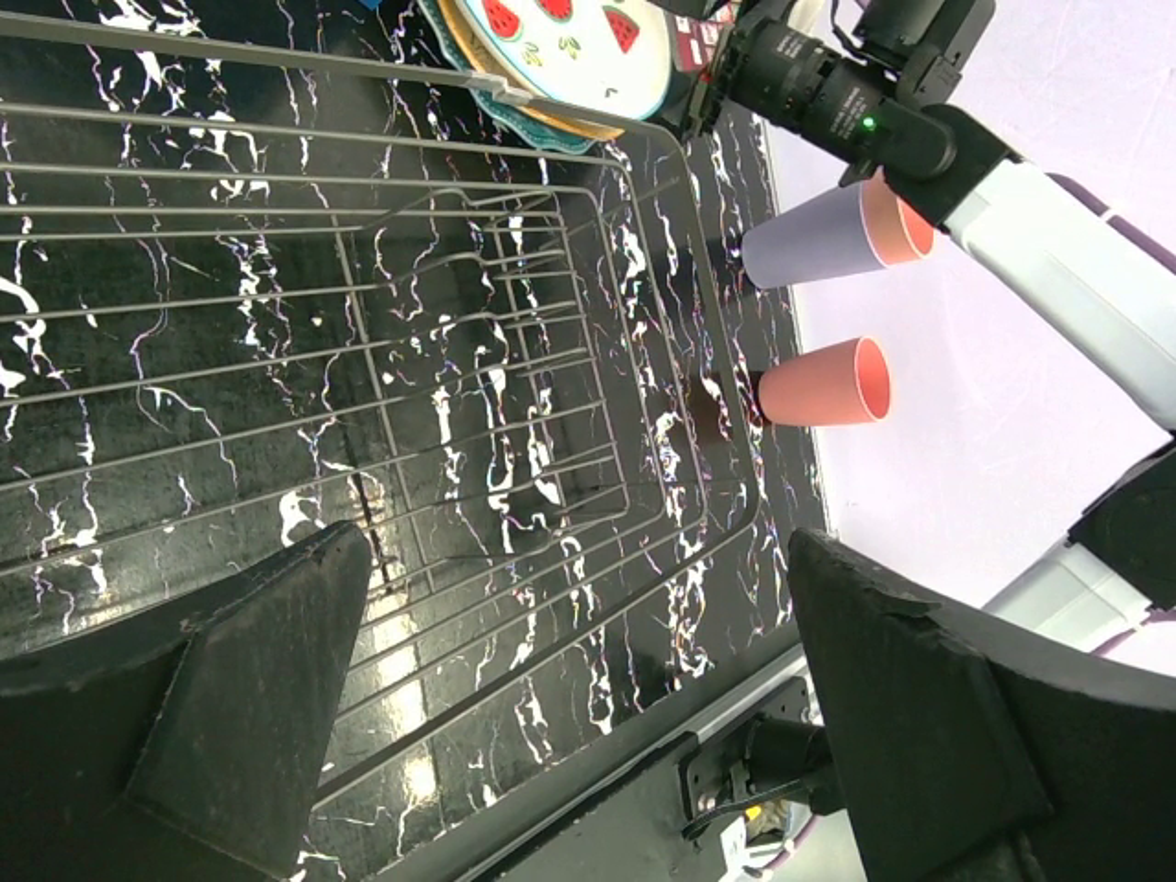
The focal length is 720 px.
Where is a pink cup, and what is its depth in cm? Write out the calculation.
Location: (835, 384)
Opposite edges: (758, 388), (890, 379)
Size in pixels = √((890 − 758)² + (388 − 379)²) = 132 px
Physical size ≈ 12.1 cm
Depth = focal length × physical size / size in pixels = 720 × 12.1 / 132 = 66.0 cm
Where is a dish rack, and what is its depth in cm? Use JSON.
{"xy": [386, 331], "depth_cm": 40.6}
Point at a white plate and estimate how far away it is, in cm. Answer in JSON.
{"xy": [590, 54], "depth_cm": 49.3}
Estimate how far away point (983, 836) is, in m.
0.078
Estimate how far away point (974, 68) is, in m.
0.707
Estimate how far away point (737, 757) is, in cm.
58.5
